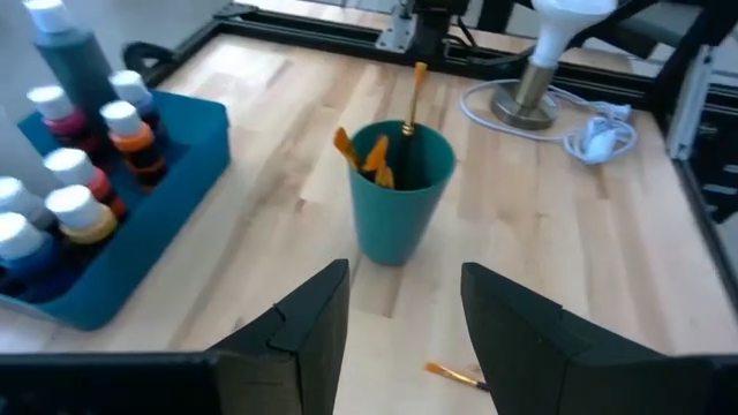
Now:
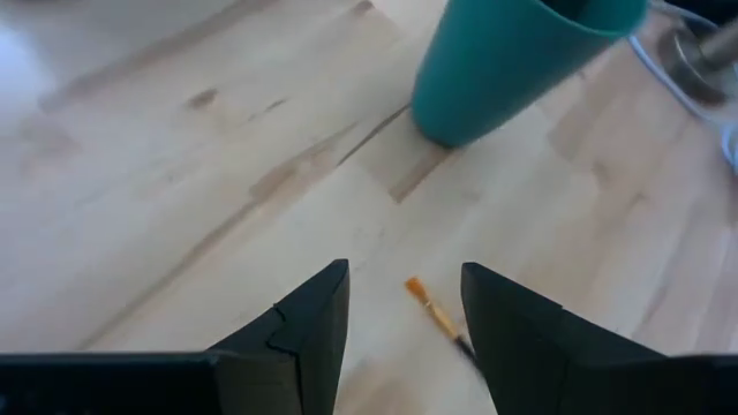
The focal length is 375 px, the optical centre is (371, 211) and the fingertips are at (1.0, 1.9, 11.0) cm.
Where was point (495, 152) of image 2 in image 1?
[432, 248]
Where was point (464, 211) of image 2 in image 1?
[434, 299]
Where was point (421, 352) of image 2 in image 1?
[453, 404]
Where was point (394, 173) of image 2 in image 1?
[378, 301]
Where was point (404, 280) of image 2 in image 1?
[422, 366]
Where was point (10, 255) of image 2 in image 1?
out of view
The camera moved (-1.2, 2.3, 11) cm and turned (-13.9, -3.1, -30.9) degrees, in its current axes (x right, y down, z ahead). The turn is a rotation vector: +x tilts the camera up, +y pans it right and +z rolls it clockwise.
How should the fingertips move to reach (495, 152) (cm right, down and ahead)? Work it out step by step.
In image 1: (432, 248)
Lens distortion: small
Without the rotation = (432, 248) rotated by (13.9, 3.1, 30.9) degrees = (448, 193)
Disparity in x = 448 - 495 = -47 px
Pixels from centre = 448 - 371 = 77 px
Depth = (focal length * move right - pixels from centre * move ahead) / disparity = (375 * (-1.2) - 77 * 11) / (-47) = (-450 - 847) / (-47) = -1297 / (-47) = 27.6 cm
Right of the camera = (x - centre x) * depth / focal length = (495 - 371) * 27.6 / 375 = 9.1 cm
Down from the camera = (y - centre y) * depth / focal length = (152 - 211) * 27.6 / 375 = -4.3 cm
From the fingertips = (right, down, depth) - fingertips = (9.1, -4.3, 27.6) - (1.0, 1.9, 11.0) = (8.1, -6.2, 16.6) cm
Between the fingers? no
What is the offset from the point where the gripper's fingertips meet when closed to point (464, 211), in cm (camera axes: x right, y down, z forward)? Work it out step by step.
In image 1: (434, 299)
Lens distortion: small
Without the rotation = (434, 299) rotated by (13.9, 3.1, 30.9) degrees = (422, 235)
Disparity in x = 422 - 464 = -42 px
Pixels from centre = 422 - 371 = 51 px
Depth = (focal length * move right - pixels from centre * move ahead) / disparity = (375 * (-1.2) - 51 * 11) / (-42) = (-450 - 561) / (-42) = -1011 / (-42) = 24.1 cm
Right of the camera = (x - centre x) * depth / focal length = (464 - 371) * 24.1 / 375 = 6.0 cm
Down from the camera = (y - centre y) * depth / focal length = (211 - 211) * 24.1 / 375 = 0.0 cm
From the fingertips = (right, down, depth) - fingertips = (6.0, 0.0, 24.1) - (1.0, 1.9, 11.0) = (5.0, -1.9, 13.1) cm
Between the fingers? no
